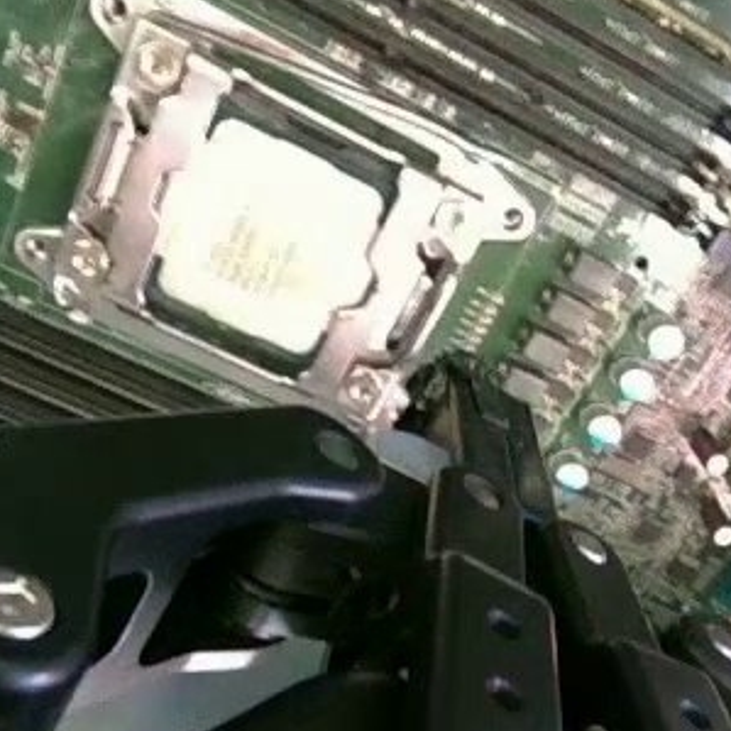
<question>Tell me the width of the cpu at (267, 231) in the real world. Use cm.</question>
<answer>about 4.8 centimeters</answer>
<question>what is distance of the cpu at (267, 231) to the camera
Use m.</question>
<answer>about 0.213 meters</answer>
